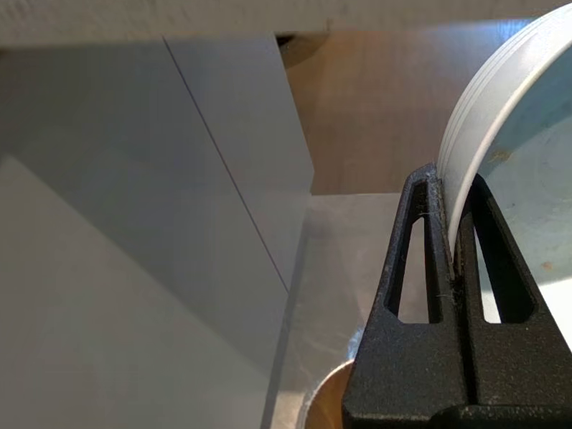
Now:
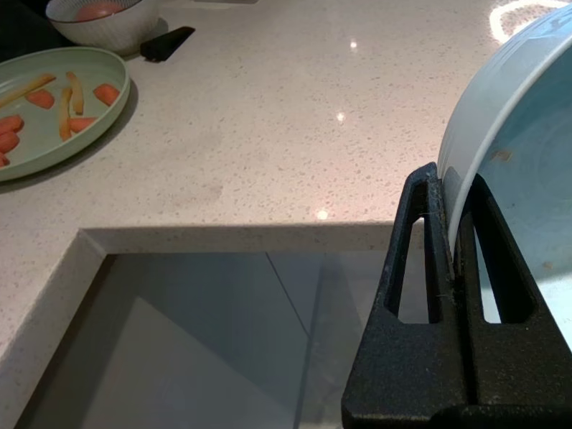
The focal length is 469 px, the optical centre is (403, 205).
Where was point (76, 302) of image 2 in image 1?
out of view
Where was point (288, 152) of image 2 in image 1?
out of view
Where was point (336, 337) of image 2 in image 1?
[322, 298]
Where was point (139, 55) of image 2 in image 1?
out of view
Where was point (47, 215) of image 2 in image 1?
out of view
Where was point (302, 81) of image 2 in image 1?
out of view
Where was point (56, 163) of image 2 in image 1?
out of view
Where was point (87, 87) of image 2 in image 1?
out of view
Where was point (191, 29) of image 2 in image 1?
out of view
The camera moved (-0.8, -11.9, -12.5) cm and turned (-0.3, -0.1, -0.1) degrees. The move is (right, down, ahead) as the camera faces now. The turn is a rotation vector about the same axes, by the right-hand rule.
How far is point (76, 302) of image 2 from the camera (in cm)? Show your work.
Match in image 1: out of view, so can't triangulate
Depth by eye ~ 34.0 cm
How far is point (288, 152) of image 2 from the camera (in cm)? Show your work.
Match in image 1: out of view, so can't triangulate
Depth by eye ~ 37.9 cm
